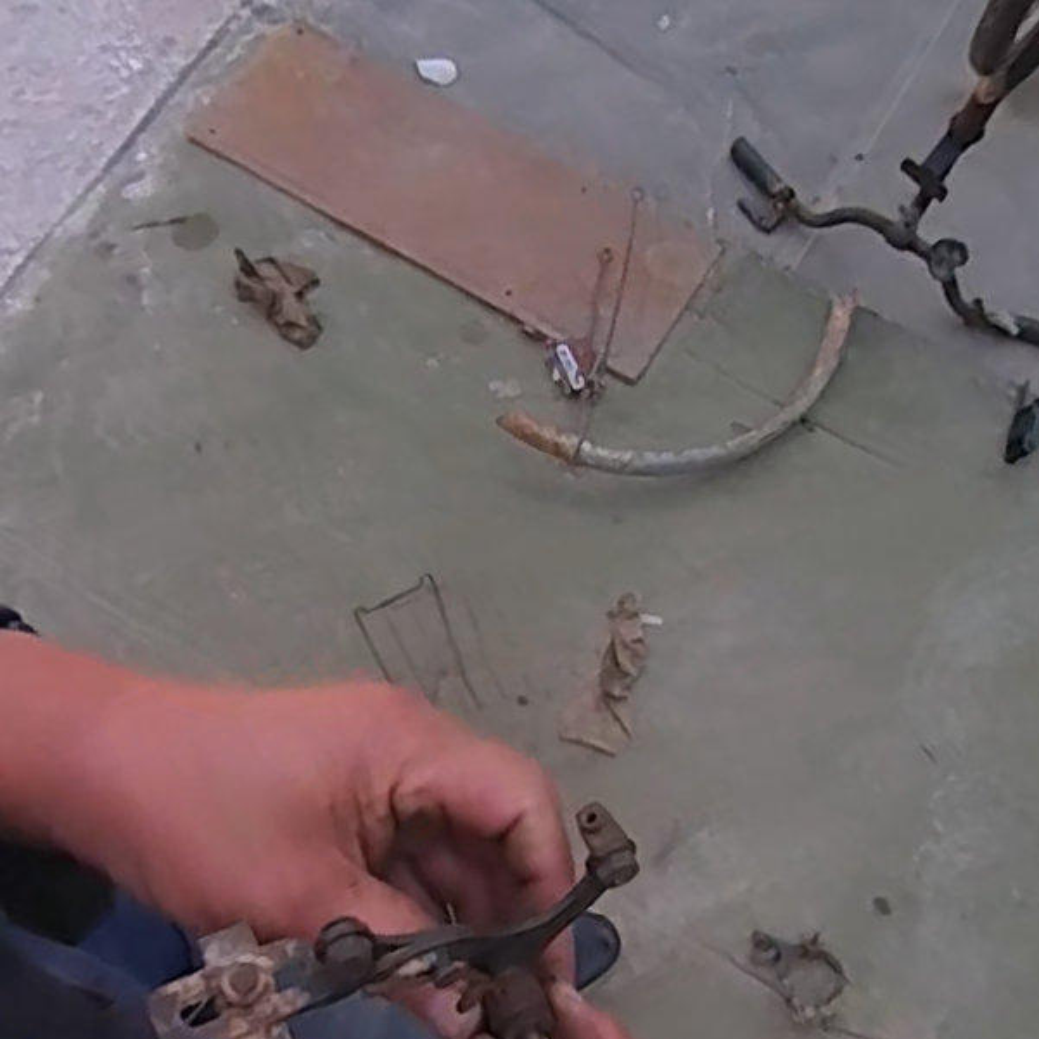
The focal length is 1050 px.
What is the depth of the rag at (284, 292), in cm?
143.7
